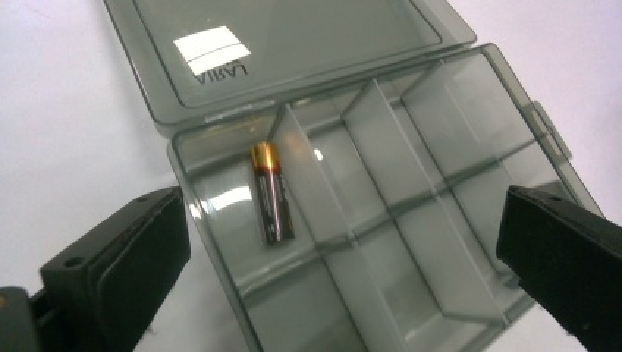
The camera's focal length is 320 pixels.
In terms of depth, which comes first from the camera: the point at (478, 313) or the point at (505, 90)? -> Looks like the point at (478, 313).
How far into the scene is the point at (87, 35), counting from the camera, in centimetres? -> Around 15.9 cm.
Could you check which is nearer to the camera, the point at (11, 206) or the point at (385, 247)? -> The point at (11, 206).
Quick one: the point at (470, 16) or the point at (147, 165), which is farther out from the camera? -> the point at (470, 16)
